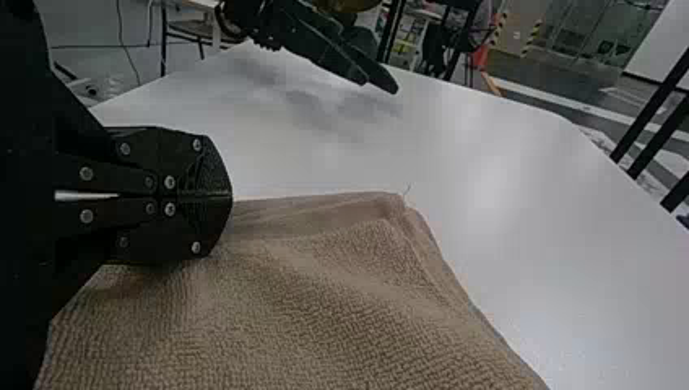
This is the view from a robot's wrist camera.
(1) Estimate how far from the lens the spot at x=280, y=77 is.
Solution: That's 47.3cm.
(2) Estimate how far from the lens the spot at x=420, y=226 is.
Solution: That's 25.2cm.
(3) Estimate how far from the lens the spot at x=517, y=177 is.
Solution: That's 38.6cm.
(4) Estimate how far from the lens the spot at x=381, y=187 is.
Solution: That's 30.1cm.
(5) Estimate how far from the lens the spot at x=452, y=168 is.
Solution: That's 36.8cm.
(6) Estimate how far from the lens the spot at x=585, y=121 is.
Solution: That's 433.2cm.
